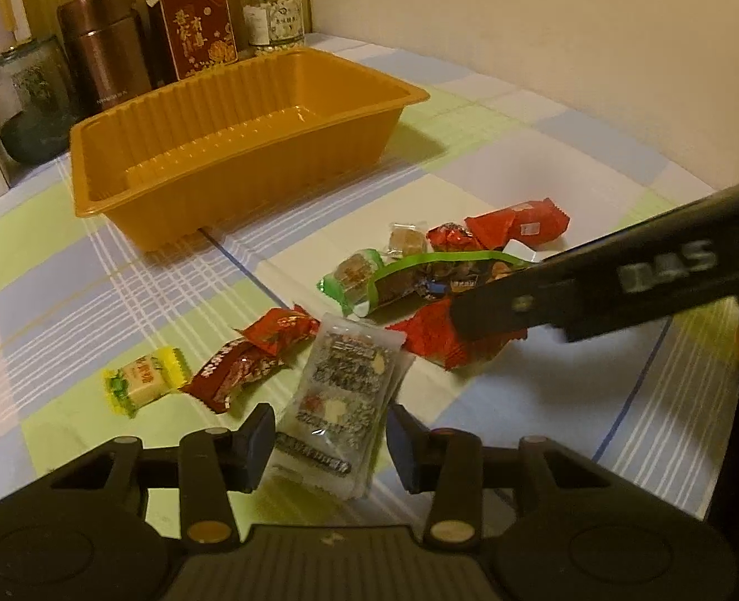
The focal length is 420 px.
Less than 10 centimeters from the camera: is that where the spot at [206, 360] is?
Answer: no
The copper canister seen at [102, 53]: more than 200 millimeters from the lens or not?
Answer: yes
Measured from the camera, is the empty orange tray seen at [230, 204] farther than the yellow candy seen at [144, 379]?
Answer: yes
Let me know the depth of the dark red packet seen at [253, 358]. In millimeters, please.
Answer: ~200 millimeters
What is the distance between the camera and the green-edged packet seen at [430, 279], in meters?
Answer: ~0.219 meters
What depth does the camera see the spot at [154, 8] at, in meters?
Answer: ~0.416 meters
